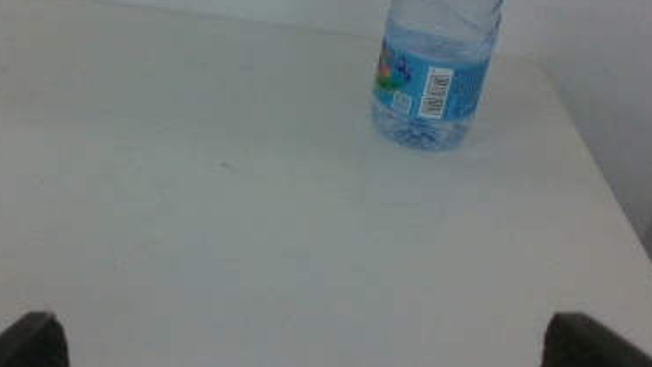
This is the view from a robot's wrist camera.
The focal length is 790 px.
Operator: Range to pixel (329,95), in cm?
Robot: about 54.2 cm
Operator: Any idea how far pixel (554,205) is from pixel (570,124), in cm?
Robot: about 11.6 cm
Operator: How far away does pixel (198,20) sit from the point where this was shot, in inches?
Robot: about 24.0 in
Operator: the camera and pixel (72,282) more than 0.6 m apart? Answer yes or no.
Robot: no
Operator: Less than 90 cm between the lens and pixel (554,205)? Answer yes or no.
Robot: yes
